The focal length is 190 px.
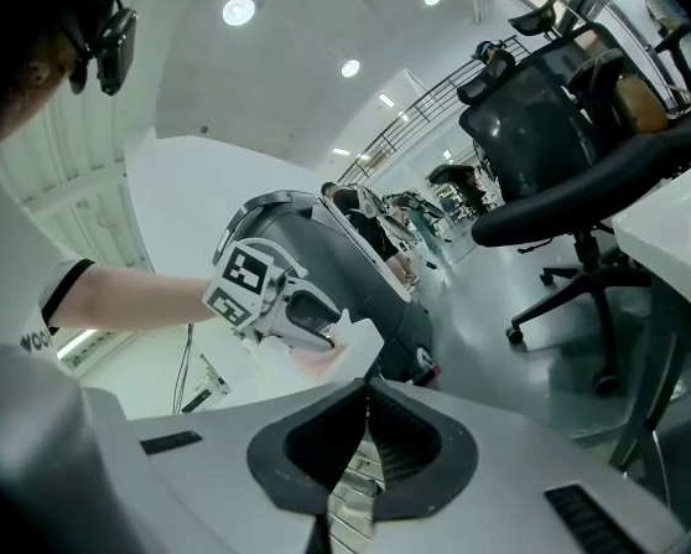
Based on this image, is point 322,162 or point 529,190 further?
point 322,162

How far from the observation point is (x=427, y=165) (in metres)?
4.507

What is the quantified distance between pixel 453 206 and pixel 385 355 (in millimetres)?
5016

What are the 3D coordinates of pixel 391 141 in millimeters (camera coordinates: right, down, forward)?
(1288, -4066, 4832)

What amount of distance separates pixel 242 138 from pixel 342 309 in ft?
18.515

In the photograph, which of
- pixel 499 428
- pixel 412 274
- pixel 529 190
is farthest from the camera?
pixel 412 274

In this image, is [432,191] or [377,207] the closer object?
[377,207]

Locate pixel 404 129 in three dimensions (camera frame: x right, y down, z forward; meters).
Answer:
(1.590, -4.326, 4.506)

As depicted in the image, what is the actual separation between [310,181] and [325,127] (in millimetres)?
3158

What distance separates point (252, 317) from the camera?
0.216 meters

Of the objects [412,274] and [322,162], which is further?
[322,162]

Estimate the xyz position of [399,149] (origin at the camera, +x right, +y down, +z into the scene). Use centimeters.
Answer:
(145.9, -370.0, 468.1)

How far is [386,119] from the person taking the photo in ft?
15.050

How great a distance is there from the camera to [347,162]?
562.6cm

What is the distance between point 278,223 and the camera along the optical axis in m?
0.700

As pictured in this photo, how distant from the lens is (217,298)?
207 millimetres

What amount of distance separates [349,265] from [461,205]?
483.1cm

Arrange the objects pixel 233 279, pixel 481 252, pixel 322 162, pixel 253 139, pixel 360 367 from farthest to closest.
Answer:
pixel 322 162, pixel 253 139, pixel 481 252, pixel 360 367, pixel 233 279

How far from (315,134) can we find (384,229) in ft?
15.932

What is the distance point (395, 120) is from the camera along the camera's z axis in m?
4.442

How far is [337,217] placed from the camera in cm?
95.1

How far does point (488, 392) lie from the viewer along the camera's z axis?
1.500 ft

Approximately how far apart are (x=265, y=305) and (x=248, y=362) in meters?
0.730
